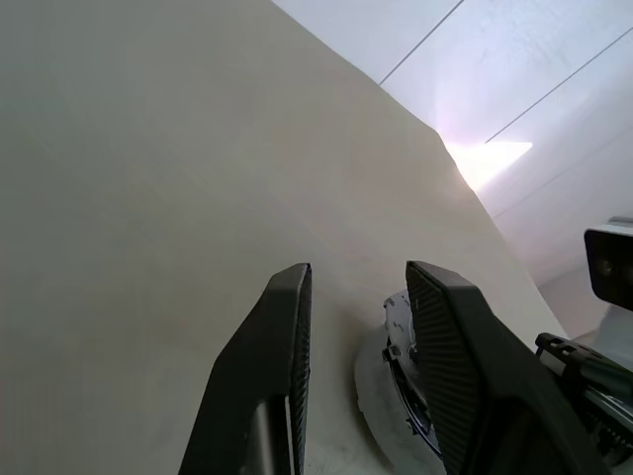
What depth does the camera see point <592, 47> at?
I'd estimate 75.0 centimetres.
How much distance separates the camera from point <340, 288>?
Estimated at 25.2 centimetres.
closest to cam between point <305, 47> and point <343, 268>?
Looks like point <343, 268>.
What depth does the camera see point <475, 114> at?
It's 81.3 centimetres away.
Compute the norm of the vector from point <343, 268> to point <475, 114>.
Roughly 69.2 centimetres in a straight line.
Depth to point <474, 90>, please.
Roughly 76.5 centimetres.
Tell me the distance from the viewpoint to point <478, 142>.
About 87.4 centimetres.
